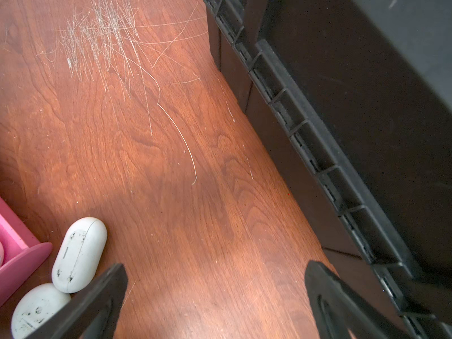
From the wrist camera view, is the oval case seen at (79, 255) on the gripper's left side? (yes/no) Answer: yes
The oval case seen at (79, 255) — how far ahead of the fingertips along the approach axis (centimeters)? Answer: about 6.7 centimeters
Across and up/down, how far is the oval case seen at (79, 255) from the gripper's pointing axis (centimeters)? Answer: 13.7 centimeters left / 6.7 centimeters down
